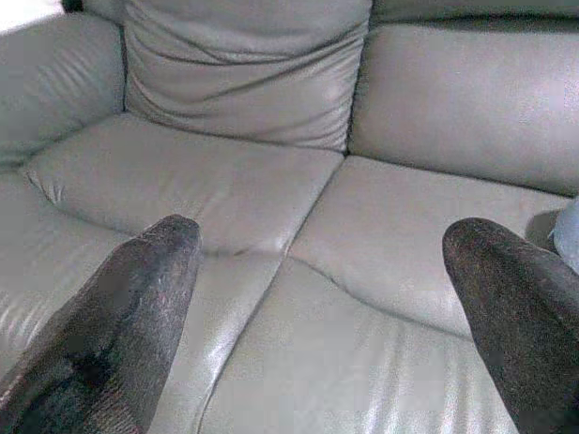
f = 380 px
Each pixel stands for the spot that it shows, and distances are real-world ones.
**distance from the point at x=78, y=8 to the point at x=275, y=56?**
roughly 560 mm

**distance from the point at x=283, y=94 to the point at x=155, y=331?**
roughly 708 mm

**distance from the point at x=136, y=281 to the point at x=4, y=326?**
roughly 531 mm

**From the camera's point of view, which is nearer: the point at x=340, y=393 or the point at x=4, y=326?**
the point at x=340, y=393

**Say the depth of the point at x=283, y=94.**
roughly 731 mm

